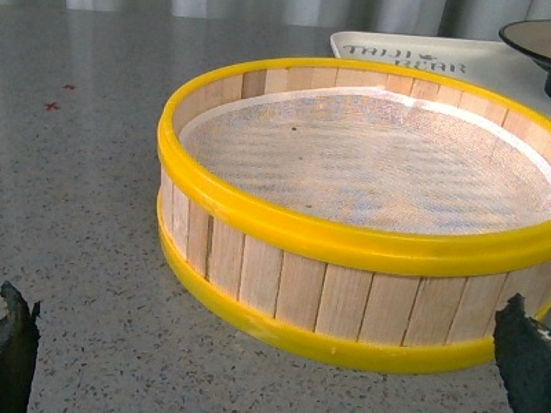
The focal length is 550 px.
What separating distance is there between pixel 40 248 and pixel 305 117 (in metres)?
0.199

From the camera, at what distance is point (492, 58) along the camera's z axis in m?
0.685

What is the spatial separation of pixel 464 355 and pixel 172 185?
0.147 metres

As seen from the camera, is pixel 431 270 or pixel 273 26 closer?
pixel 431 270

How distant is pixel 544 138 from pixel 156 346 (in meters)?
0.241

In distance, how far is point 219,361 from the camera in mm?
233

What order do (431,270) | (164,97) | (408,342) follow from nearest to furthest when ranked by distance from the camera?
(431,270)
(408,342)
(164,97)

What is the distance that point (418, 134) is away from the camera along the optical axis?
0.384m

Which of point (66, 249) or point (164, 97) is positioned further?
point (164, 97)

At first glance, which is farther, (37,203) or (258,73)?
(258,73)

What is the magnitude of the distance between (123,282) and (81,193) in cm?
9.2

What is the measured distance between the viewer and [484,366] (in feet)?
0.818

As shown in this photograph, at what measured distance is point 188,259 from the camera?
0.845ft

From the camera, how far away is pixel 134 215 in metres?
0.318

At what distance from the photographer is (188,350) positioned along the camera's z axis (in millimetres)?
235

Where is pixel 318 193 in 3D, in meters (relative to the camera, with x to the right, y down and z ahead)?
(0.023, -0.007, 0.308)

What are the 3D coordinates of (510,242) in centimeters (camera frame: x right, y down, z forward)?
(8.8, 1.4, 21.8)

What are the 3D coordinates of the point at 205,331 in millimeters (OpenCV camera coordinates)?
(-32, 56, 246)

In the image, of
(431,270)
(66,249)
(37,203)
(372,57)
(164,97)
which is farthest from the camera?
(372,57)

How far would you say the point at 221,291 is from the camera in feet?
0.807

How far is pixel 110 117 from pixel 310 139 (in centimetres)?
17.1

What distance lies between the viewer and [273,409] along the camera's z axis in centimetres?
21.5

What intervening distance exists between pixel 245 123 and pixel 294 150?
1.58 inches
